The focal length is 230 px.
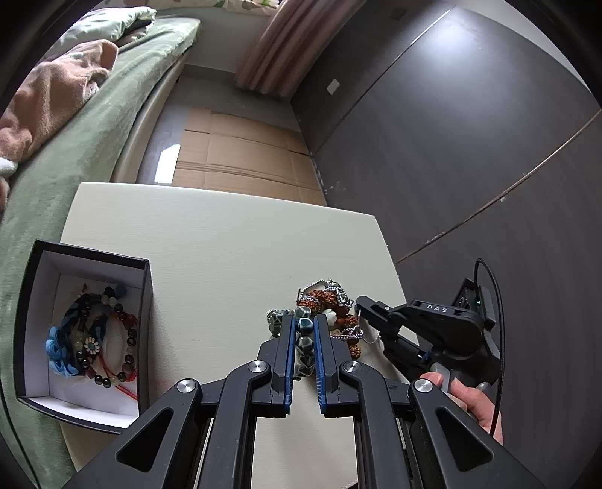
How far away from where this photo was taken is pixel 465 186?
51.6 cm

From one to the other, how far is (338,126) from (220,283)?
1067mm

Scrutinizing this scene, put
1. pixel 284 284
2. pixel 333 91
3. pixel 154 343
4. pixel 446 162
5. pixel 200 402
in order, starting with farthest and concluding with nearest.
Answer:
pixel 333 91
pixel 446 162
pixel 284 284
pixel 154 343
pixel 200 402

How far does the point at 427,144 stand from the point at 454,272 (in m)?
0.423

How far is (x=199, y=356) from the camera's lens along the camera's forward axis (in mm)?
169

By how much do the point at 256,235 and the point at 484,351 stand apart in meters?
0.263

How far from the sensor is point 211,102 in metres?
1.013

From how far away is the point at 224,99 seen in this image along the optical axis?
1.078m

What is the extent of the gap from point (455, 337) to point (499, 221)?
0.492 meters

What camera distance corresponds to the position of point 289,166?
3.491ft

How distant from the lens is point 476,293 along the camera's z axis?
21.1cm

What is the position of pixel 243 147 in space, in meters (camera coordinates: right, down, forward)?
(-0.278, -0.536, 0.968)

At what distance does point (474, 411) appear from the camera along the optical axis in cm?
12.6

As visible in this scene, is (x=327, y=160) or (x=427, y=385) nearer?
(x=427, y=385)

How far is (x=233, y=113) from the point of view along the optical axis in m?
1.053

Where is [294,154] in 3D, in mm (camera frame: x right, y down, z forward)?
(-46, -566, 1129)

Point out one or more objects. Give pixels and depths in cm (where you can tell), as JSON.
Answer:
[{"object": "grey-blue ceramic bead bracelet", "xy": [304, 350]}, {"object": "green cover", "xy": [94, 132]}, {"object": "open black box", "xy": [87, 331]}, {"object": "dark wall", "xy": [470, 151], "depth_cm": 48.6}, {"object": "white table", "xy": [211, 241], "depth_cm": 22.0}]

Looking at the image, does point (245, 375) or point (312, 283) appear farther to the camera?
point (312, 283)
